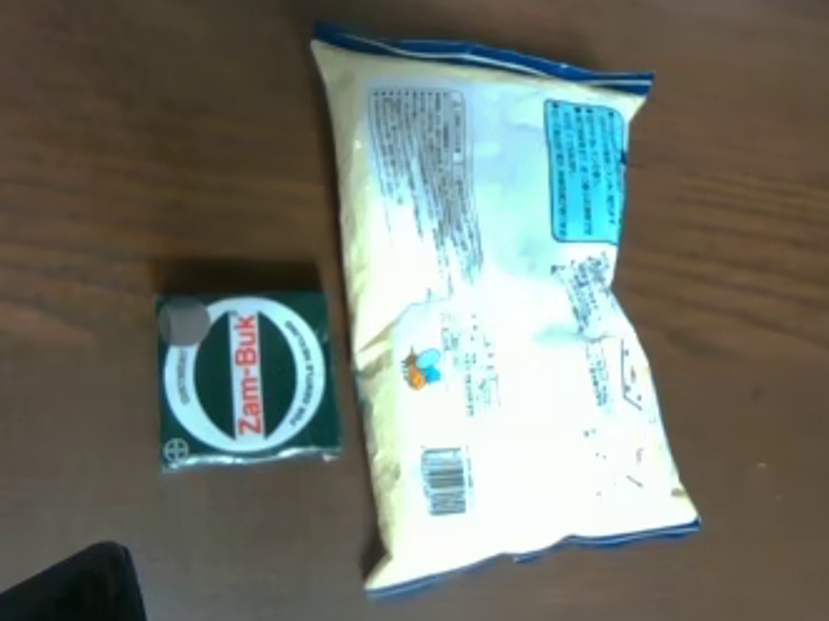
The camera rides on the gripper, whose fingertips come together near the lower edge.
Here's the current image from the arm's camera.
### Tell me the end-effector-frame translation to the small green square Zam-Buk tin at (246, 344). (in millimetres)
left: 100 mm, down: 70 mm, forward: 187 mm

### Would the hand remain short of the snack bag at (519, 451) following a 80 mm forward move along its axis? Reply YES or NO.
YES

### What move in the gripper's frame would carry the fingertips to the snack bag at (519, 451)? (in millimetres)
left: 1 mm, down: 112 mm, forward: 179 mm

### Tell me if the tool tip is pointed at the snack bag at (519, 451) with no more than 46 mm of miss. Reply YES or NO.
NO

